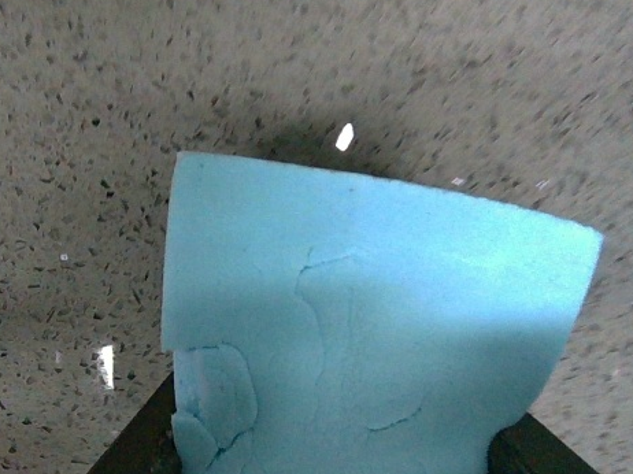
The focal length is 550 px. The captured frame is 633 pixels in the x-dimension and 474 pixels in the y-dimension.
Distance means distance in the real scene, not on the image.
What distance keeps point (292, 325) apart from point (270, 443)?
0.017m

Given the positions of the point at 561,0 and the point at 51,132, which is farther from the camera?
the point at 561,0

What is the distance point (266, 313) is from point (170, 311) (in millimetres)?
13

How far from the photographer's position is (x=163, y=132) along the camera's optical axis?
5.35 inches

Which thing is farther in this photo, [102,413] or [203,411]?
[102,413]

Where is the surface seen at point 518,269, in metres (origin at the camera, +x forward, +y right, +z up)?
(0.077, 0.028, -0.005)

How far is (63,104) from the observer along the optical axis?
0.131m

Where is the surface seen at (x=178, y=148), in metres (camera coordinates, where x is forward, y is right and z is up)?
(0.137, -0.035, 0.022)

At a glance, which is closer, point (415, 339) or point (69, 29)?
point (415, 339)

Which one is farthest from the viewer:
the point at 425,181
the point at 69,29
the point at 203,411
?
the point at 425,181

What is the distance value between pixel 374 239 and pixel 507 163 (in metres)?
0.096

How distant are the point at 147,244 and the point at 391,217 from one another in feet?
0.269

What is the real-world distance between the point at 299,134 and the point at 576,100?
0.079 meters

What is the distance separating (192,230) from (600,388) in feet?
0.479

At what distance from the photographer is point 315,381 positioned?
74 mm

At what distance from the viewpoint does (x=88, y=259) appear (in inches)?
5.27

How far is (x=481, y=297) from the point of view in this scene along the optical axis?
7.7cm

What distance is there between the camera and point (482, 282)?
77 millimetres

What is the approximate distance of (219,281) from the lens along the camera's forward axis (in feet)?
0.234

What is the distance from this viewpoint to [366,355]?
75 millimetres

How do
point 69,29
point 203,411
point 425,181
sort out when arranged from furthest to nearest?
point 425,181 > point 69,29 > point 203,411

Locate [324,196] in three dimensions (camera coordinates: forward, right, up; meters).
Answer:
(0.073, 0.001, 0.005)

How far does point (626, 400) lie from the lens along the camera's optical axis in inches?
6.64
